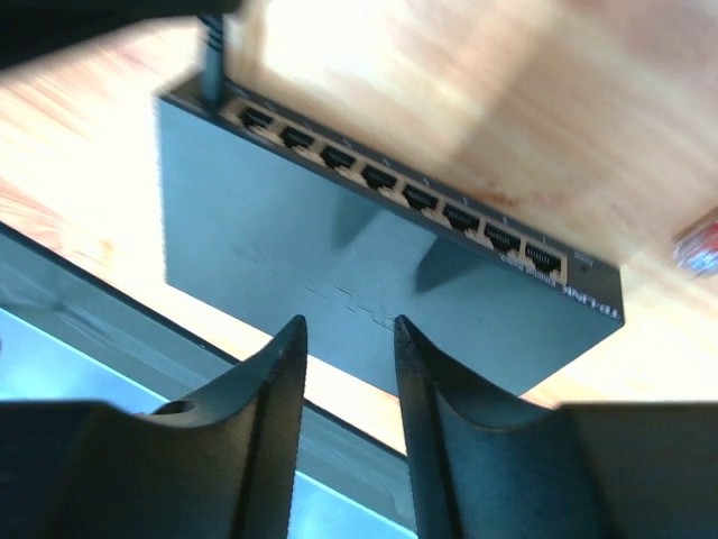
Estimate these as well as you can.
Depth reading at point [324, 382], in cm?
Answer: 27.2 cm.
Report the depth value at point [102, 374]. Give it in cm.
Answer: 39.5 cm.
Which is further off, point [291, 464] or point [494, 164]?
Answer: Point [494, 164].
